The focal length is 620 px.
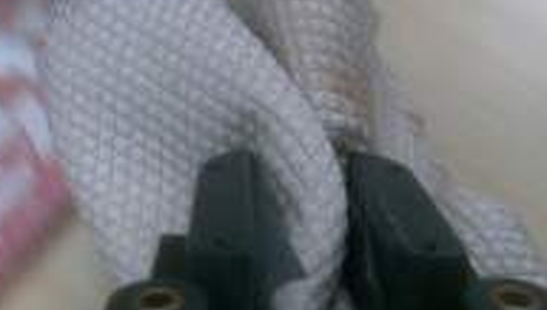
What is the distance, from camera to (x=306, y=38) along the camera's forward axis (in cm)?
10.9

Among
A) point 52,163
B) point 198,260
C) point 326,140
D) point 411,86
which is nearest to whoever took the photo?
point 198,260

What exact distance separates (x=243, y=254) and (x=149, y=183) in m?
0.04

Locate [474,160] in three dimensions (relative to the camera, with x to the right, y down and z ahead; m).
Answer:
(0.058, 0.002, 0.184)

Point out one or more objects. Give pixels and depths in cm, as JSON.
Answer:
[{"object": "cloth", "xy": [209, 86], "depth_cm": 10.1}]

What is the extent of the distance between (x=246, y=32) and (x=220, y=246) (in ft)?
0.15

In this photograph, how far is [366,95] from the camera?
11.6 cm

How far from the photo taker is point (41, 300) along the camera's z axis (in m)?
0.16

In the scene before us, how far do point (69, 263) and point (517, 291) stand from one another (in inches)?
4.86

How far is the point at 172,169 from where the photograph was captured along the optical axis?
0.348ft

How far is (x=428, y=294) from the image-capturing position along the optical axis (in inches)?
2.92

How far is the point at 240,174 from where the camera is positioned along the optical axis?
0.296 ft

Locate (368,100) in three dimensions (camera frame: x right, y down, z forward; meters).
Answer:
(0.018, -0.010, 0.117)

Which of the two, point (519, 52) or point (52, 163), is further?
point (519, 52)

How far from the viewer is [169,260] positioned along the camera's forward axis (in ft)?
0.26

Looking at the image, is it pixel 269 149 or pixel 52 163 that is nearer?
pixel 269 149

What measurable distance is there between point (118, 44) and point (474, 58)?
0.13 metres

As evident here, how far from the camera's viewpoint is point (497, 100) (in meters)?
0.20
